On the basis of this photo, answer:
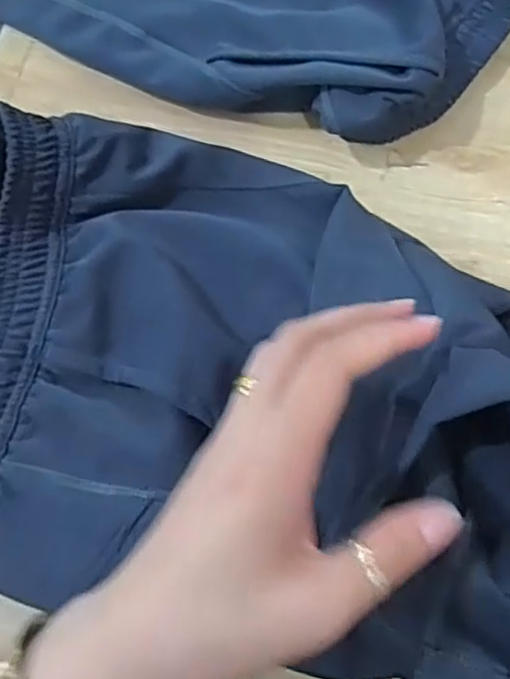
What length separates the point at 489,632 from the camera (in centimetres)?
28.5

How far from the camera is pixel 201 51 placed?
417 mm

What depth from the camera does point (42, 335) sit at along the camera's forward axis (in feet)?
1.228

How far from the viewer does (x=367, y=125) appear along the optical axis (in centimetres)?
37.2

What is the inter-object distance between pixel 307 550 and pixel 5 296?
226 millimetres

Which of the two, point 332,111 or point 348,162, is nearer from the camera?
point 332,111

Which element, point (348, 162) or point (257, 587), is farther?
point (348, 162)

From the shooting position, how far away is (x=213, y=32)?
0.420m

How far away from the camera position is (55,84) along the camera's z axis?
452 mm

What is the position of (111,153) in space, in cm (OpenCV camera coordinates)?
(-8.2, -10.8, 39.6)

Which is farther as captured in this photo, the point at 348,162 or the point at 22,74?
the point at 22,74

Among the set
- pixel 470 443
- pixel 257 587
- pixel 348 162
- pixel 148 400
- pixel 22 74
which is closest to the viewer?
pixel 257 587

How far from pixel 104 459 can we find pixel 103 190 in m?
0.150

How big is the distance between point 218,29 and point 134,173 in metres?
0.112

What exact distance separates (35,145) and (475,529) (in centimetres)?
29.6

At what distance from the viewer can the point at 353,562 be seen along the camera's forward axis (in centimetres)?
23.0

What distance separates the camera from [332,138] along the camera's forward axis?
41.6cm

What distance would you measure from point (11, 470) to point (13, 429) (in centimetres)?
2.0

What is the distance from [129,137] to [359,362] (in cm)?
23.2

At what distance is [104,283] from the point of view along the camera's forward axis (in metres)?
0.367

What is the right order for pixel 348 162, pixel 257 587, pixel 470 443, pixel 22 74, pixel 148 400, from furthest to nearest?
pixel 22 74
pixel 348 162
pixel 148 400
pixel 470 443
pixel 257 587

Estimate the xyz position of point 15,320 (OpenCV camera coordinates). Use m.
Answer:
(-0.124, -0.012, 0.379)

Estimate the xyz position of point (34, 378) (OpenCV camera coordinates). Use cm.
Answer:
(-11.1, 1.8, 37.4)
